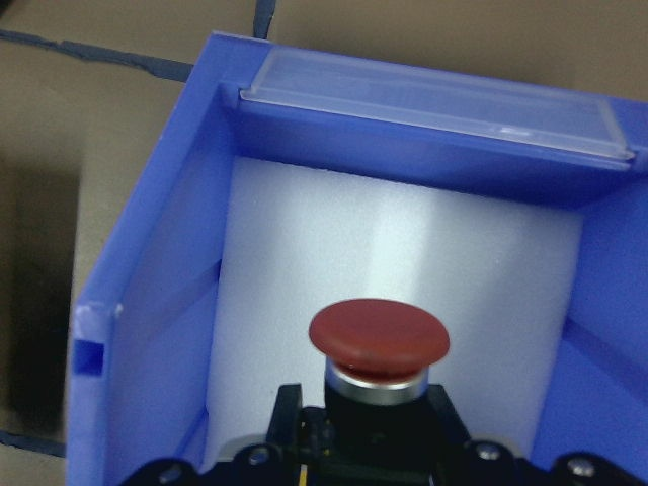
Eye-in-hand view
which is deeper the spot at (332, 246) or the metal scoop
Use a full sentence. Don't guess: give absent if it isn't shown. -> absent
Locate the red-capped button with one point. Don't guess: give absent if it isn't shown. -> (380, 333)
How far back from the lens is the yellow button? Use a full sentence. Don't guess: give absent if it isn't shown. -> absent
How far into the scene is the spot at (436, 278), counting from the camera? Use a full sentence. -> The picture puts the spot at (436, 278) at a depth of 23.2 centimeters.
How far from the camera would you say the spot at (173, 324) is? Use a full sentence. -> The spot at (173, 324) is at a depth of 17.7 centimeters.
